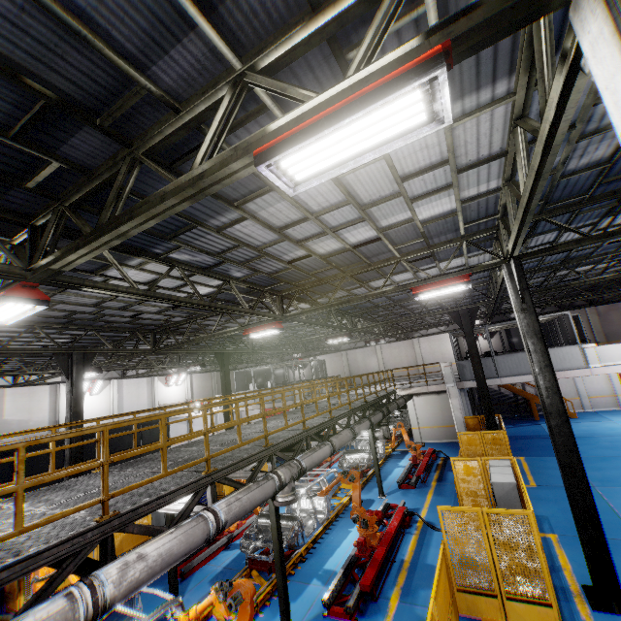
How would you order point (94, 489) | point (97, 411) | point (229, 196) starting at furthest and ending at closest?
1. point (97, 411)
2. point (94, 489)
3. point (229, 196)

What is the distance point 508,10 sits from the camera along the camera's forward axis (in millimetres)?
2115

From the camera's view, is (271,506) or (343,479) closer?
(271,506)

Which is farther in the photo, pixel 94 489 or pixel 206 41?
pixel 94 489

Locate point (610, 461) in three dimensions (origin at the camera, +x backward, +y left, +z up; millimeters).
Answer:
(-14391, -13918, -6993)

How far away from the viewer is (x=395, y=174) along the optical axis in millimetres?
5617

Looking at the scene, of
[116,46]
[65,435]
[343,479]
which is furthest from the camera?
[343,479]

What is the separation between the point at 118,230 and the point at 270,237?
150 inches

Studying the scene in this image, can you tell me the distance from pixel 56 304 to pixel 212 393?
29906mm

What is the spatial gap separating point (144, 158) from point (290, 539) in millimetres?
11264

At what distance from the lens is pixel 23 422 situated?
21953mm

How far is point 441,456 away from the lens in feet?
61.4

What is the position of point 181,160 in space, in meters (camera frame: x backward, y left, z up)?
(-4.54, 1.88, 2.19)

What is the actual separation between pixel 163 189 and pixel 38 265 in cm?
311

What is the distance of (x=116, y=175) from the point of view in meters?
4.50

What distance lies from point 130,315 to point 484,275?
1553cm

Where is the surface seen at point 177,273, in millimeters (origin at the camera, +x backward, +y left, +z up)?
(-8859, 3807, 1066)

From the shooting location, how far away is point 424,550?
9.72m

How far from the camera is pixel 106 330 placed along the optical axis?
13.6m

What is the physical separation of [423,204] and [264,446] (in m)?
7.02

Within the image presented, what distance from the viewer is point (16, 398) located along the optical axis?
21891 millimetres

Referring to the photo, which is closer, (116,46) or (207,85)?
(116,46)

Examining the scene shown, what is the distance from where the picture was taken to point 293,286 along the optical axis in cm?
1179
